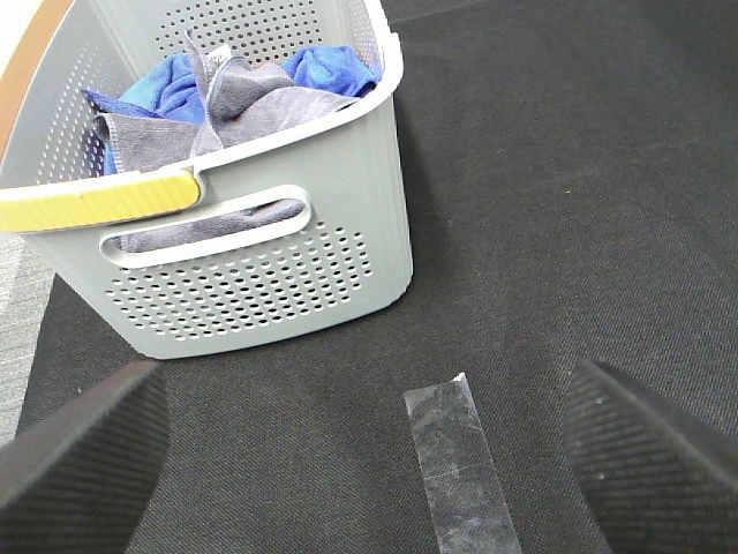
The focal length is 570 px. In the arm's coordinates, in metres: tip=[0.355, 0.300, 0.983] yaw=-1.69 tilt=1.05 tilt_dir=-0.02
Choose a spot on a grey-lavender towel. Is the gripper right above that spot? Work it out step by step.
Grey-lavender towel: pixel (248, 103)
Going straight down, the gripper lands: below the image
Gap right in the image ≈ -0.118 m
Gap up in the image ≈ 0.330 m
Image right, in the arm's axes = (cos(yaw), sin(yaw)) = (cos(-1.69), sin(-1.69)) = (-0.119, -0.993)
Image up, in the arm's axes = (-sin(yaw), cos(yaw)) = (0.993, -0.119)
Move = gap right × image right + gap up × image up = -0.118 × (-0.119, -0.993) + 0.330 × (0.993, -0.119) = (0.342, 0.078) m
Goal = tip + move = (0.355, 0.300) + (0.342, 0.078) = (0.697, 0.378) m
Length of the move = √(0.342² + 0.078²) = 0.351 m
Lined up (within 0.02 m)? 0.351 ≥ 0.02, so no
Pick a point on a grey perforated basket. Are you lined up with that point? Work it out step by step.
Grey perforated basket: pixel (290, 290)
Going straight down, the gripper lands: below the image
Gap right in the image ≈ -0.080 m
Gap up in the image ≈ 0.170 m
Image right, in the arm's axes = (cos(yaw), sin(yaw)) = (cos(-1.69), sin(-1.69)) = (-0.119, -0.993)
Image up, in the arm's axes = (-sin(yaw), cos(yaw)) = (0.993, -0.119)
Move = gap right × image right + gap up × image up = -0.080 × (-0.119, -0.993) + 0.170 × (0.993, -0.119) = (0.178, 0.059) m
Goal = tip + move = (0.355, 0.300) + (0.178, 0.059) = (0.533, 0.359) m
Length of the move = √(0.178² + 0.059²) = 0.188 m
Lined up (within 0.02 m)? 0.188 ≥ 0.02, so no
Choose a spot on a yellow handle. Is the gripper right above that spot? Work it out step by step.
Yellow handle: pixel (105, 202)
Going straight down, the gripper lands: below the image
Gap right in the image ≈ -0.145 m
Gap up in the image ≈ 0.151 m
Image right, in the arm's axes = (cos(yaw), sin(yaw)) = (cos(-1.69), sin(-1.69)) = (-0.119, -0.993)
Image up, in the arm's axes = (-sin(yaw), cos(yaw)) = (0.993, -0.119)
Move = gap right × image right + gap up × image up = -0.145 × (-0.119, -0.993) + 0.151 × (0.993, -0.119) = (0.167, 0.126) m
Goal = tip + move = (0.355, 0.300) + (0.167, 0.126) = (0.522, 0.426) m
Length of the move = √(0.167² + 0.126²) = 0.209 m
Lined up (within 0.02 m)? 0.209 ≥ 0.02, so no
